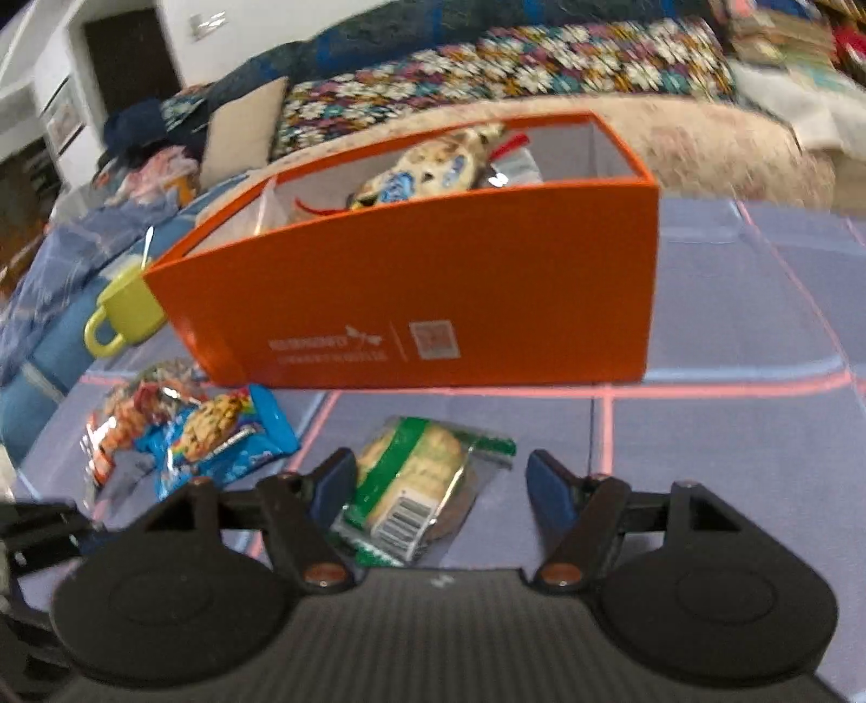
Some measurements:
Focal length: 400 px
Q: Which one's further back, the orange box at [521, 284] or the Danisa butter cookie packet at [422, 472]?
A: I'd go with the orange box.
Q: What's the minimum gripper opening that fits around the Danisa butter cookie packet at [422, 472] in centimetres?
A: Probably around 4.4 centimeters.
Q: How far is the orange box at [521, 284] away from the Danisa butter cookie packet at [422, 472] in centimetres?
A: Around 8.2 centimeters.
